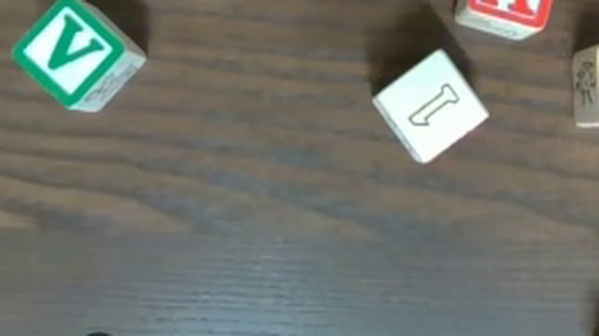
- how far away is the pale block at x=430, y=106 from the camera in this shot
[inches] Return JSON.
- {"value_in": 10.4}
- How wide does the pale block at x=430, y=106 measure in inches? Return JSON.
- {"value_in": 1.2}
